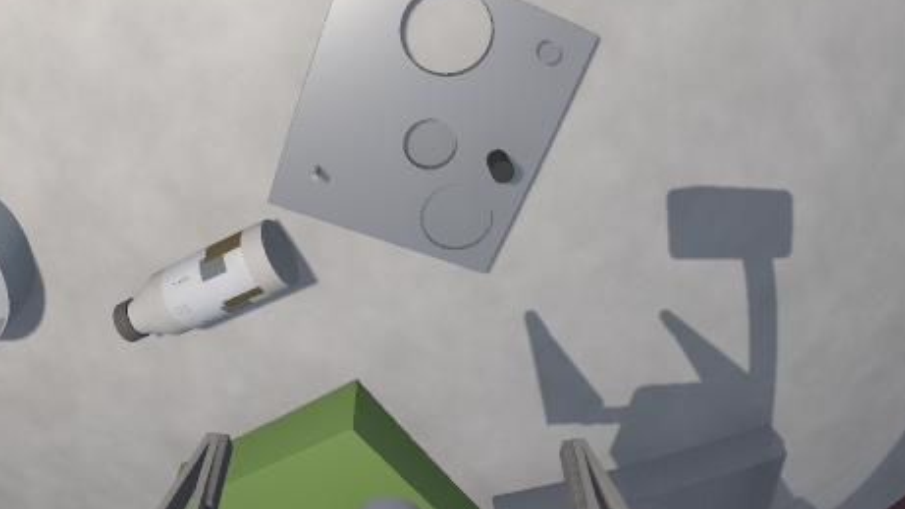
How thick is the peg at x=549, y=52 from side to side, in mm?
12mm

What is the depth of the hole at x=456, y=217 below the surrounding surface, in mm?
4mm

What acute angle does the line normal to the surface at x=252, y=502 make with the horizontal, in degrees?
90°

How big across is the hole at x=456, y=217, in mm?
47mm

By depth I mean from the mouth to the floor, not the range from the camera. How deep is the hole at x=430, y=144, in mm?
8mm

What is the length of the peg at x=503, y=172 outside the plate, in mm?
21mm

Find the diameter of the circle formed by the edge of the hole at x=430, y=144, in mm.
33mm

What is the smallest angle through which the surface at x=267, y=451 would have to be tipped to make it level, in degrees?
90°

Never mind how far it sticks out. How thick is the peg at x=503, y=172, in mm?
14mm

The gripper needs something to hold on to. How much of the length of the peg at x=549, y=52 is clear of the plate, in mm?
8mm

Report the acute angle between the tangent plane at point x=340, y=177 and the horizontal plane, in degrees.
0°

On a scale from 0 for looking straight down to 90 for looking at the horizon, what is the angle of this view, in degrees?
29°

